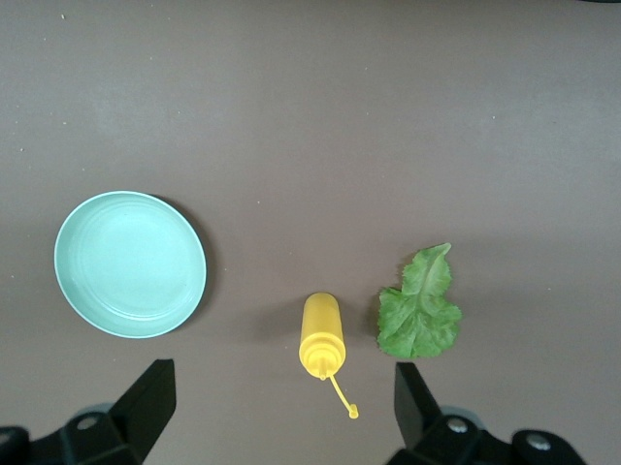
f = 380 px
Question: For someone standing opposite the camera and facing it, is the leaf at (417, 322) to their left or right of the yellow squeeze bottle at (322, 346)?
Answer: Left

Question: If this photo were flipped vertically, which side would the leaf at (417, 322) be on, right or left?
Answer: Right

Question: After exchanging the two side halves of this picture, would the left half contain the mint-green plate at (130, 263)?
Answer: No

